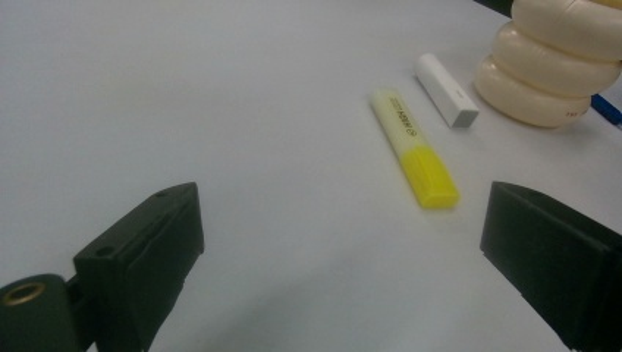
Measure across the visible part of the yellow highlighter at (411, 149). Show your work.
Physical span ≈ 2.2 cm
Endpoints: (397, 156), (426, 142)
Apparent span = √((426 − 397)² + (156 − 142)²) = 32 px
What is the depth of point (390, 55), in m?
0.348
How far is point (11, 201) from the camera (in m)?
0.149
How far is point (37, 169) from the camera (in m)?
0.164
